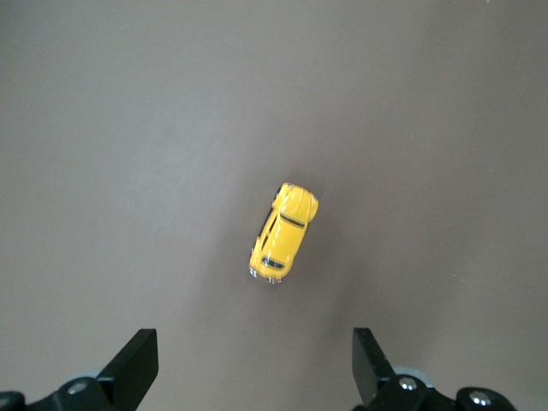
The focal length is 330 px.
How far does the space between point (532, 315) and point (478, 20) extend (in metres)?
0.383

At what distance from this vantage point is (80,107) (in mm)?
349

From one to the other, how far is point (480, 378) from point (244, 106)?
45.5 cm

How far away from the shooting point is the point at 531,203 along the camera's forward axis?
42.4 cm

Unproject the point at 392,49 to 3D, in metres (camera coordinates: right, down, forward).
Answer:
(0.137, -0.190, 0.390)

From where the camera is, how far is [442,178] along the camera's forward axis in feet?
1.335

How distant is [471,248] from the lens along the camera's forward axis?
417 mm

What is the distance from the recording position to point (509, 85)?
413 millimetres

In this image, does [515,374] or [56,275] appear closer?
[56,275]

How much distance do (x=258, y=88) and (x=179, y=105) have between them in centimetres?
8.9

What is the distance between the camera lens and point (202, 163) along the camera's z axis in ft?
1.209

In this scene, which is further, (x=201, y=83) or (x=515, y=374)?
(x=515, y=374)

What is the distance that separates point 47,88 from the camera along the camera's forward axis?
1.127 ft

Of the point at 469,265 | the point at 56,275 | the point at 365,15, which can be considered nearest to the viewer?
the point at 56,275

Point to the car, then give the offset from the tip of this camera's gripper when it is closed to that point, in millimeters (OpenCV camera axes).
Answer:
(284, 232), offset (19, -38, 190)

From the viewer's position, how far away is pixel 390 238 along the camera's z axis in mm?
402

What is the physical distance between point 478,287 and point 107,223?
0.453m

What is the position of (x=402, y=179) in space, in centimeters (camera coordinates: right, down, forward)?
(15.1, -3.6, 40.0)
